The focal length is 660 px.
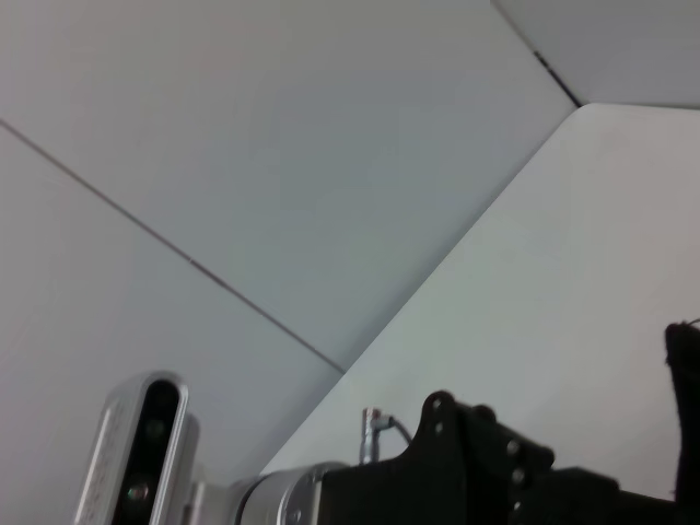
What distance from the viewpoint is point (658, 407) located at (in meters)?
0.43

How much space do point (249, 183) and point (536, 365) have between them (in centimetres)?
32.7

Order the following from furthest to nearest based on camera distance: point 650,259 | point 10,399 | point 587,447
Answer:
1. point 10,399
2. point 650,259
3. point 587,447

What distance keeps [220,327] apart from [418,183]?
0.863ft

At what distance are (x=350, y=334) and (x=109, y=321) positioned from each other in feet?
0.83

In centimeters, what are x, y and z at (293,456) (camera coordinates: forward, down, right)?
(70.8, 20.5, -6.8)

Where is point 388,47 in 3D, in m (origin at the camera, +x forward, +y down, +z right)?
(0.672, -0.219, 0.032)

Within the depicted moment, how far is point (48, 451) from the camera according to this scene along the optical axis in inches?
26.44

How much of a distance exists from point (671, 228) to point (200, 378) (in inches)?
18.65

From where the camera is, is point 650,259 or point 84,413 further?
point 84,413

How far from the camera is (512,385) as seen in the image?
1.768 ft

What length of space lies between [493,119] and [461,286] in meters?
0.19

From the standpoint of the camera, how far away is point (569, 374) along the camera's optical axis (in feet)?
1.65

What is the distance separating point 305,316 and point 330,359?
0.06 meters

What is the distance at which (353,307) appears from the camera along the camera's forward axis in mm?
739

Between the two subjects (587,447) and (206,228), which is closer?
(587,447)

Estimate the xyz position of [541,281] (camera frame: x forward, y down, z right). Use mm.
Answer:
(595, 16, 165)

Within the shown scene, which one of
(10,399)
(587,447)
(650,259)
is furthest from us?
(10,399)

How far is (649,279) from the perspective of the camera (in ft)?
1.66

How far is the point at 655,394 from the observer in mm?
439

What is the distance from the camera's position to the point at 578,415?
18.65 inches

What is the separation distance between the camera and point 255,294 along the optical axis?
698 millimetres

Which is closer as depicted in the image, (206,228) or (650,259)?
(650,259)
